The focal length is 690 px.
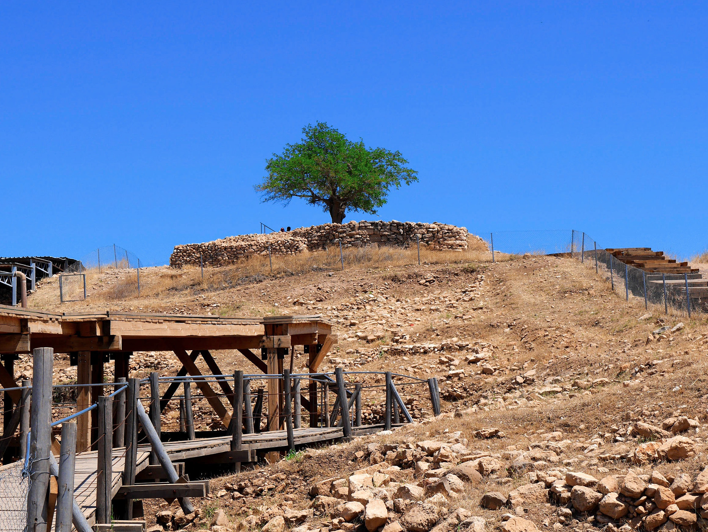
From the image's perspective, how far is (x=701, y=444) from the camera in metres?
8.07

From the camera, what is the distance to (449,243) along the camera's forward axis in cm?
3554

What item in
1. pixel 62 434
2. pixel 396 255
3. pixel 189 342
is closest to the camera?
pixel 62 434

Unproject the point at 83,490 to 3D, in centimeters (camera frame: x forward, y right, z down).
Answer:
(763, -301, 250)

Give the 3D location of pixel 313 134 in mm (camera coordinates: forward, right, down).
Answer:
(45951, -2704, -8726)

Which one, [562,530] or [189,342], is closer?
[562,530]

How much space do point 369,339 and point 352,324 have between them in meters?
1.70

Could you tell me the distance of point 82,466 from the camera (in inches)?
347

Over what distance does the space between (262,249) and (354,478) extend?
28424mm

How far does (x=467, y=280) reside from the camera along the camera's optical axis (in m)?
29.4

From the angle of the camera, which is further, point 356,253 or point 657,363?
point 356,253

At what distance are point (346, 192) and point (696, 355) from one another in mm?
30934

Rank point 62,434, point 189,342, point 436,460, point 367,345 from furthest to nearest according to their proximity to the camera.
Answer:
point 367,345, point 189,342, point 436,460, point 62,434

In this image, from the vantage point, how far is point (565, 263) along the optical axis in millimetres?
30349

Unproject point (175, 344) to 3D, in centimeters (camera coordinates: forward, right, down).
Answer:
(1384, -360, 159)

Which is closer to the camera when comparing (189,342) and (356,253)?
(189,342)

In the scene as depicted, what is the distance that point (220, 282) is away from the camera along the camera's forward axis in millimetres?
31650

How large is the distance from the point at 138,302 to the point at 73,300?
461 centimetres

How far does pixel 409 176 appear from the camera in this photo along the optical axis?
45612 millimetres

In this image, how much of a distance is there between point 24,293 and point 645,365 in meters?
13.7

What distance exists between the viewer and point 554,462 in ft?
28.3

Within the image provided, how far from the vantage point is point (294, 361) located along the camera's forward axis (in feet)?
76.2

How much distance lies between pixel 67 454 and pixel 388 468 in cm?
507
